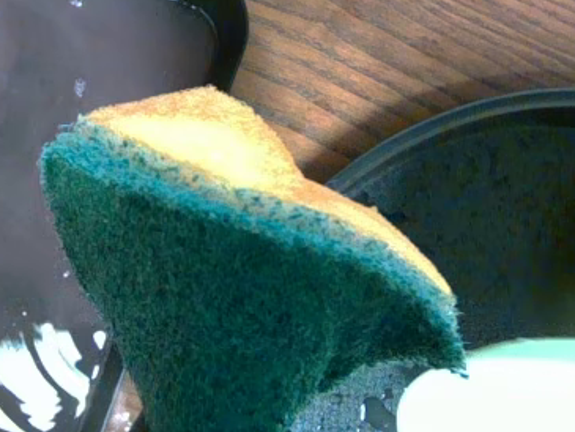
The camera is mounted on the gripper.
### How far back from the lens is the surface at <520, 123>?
260 mm.

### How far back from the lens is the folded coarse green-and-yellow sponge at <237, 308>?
58 mm.

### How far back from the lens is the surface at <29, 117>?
213 mm.

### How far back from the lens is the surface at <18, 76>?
210 mm.

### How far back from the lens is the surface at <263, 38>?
237 mm.

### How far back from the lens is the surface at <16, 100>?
211 mm.

